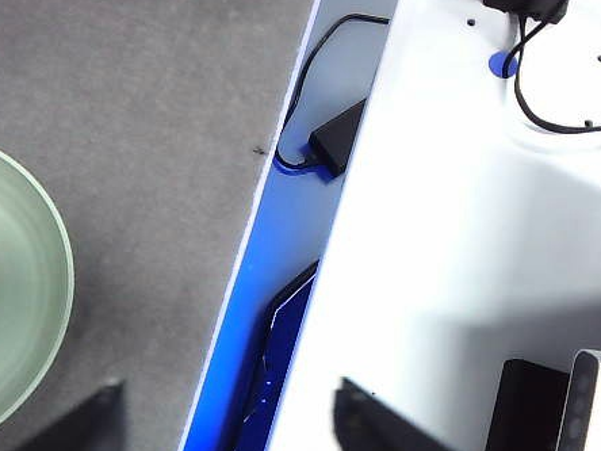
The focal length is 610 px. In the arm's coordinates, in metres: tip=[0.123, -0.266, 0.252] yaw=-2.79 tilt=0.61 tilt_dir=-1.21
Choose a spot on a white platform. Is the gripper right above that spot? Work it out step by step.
White platform: pixel (464, 220)
Going straight down, the gripper lands at: (235, 418)
Offset right in the picture ≈ 0.150 m
Offset up in the picture ≈ 0.123 m
Picture right, in the arm's axes = (cos(yaw), sin(yaw)) = (cos(-2.79), sin(-2.79)) = (-0.939, -0.344)
Picture up, in the arm's axes = (-sin(yaw), cos(yaw)) = (0.344, -0.939)
Move = offset right × picture right + offset up × picture up = 0.150 × (-0.939, -0.344) + 0.123 × (0.344, -0.939) = (-0.099, -0.167) m
Target = tip + move = (0.123, -0.266) + (-0.099, -0.167) = (0.024, -0.433) m
Distance to move = √((-0.099)² + (-0.167)²) = 0.194 m
Lined up (within 0.02 m)? 0.194 ≥ 0.02, so no
